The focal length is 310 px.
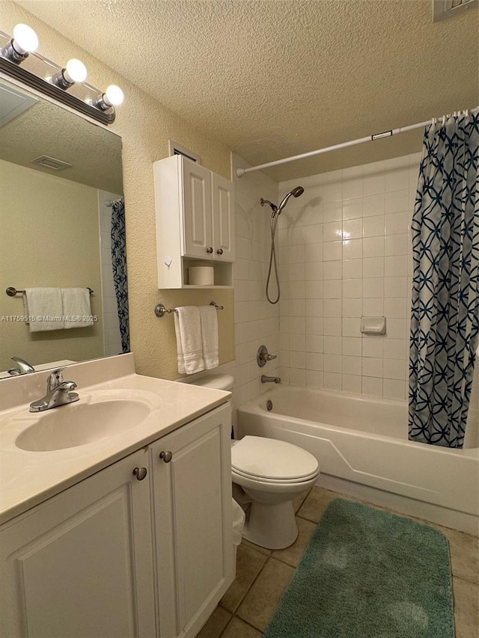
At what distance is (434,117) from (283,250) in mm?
1338

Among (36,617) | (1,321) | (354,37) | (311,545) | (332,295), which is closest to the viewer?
(36,617)

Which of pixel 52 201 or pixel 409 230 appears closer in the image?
pixel 52 201

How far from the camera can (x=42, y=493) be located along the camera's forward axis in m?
0.58

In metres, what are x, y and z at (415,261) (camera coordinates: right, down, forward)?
(0.99, -0.32, 1.72)

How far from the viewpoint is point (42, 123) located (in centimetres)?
113

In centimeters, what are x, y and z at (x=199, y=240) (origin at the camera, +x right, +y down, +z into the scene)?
(-20, -40, 156)

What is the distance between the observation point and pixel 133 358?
1465 mm

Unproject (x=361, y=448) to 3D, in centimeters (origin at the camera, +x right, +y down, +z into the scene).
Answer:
(72, 76, 181)

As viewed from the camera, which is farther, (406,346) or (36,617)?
(406,346)

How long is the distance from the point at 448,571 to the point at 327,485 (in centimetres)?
71

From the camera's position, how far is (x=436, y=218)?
1662 mm

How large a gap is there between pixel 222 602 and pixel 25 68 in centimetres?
214

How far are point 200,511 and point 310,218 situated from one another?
230cm

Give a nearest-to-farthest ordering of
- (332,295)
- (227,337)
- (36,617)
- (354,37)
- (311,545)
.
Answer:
(36,617), (354,37), (311,545), (227,337), (332,295)

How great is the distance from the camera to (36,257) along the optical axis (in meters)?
1.11

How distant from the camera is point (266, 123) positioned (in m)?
1.79

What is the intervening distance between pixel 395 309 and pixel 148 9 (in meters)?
2.20

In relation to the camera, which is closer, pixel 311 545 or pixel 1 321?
pixel 1 321

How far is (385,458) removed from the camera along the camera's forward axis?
1752 millimetres

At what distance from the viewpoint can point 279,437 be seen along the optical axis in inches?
81.7

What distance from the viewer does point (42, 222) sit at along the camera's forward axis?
1.12m

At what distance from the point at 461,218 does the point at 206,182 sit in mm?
1350
